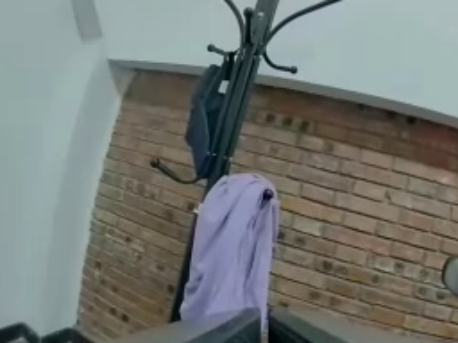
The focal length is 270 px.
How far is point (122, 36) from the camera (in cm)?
102.0
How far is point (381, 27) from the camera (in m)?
0.786
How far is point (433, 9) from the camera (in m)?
0.748
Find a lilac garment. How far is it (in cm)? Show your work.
Position in the image: (238, 224)
Opposite edges: (193, 243), (271, 254)
Size in pixels = √((271 - 193)² + (254 - 243)²) = 79 px
True size ≈ 15.1 cm
Distance = focal length × true size / size in pixels = 270 × 15.1 / 79 = 51.6 cm
